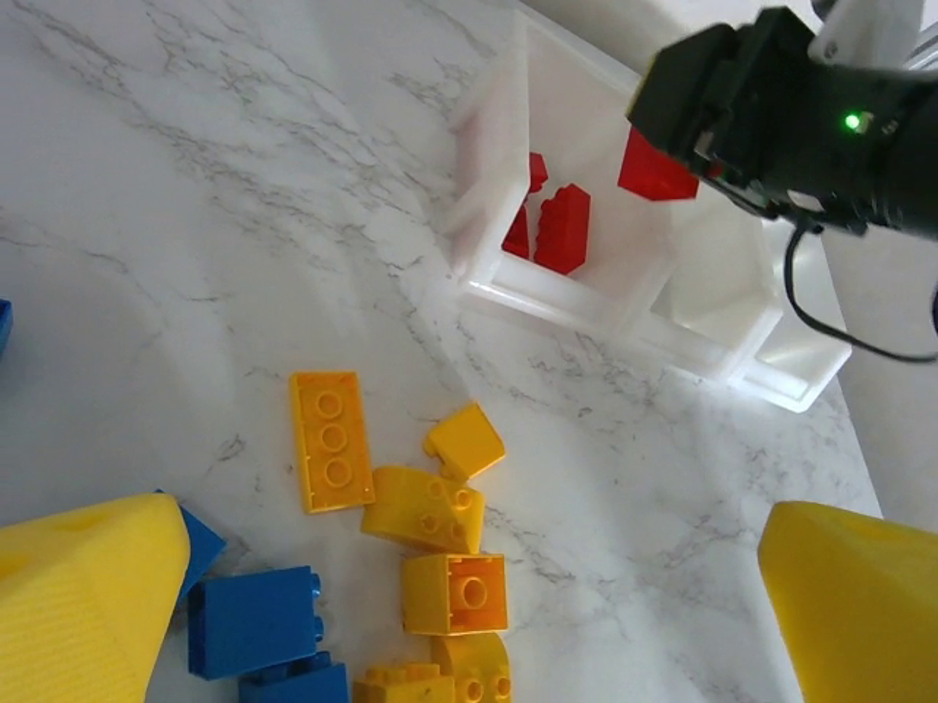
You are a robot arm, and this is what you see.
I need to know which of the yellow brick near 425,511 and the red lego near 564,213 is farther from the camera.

the red lego

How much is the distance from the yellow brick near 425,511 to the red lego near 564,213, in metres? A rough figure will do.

~0.23 m

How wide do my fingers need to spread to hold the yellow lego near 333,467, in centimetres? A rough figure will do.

~3 cm

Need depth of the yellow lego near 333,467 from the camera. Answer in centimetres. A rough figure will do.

~26 cm

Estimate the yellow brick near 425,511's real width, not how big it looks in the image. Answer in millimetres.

~33 mm

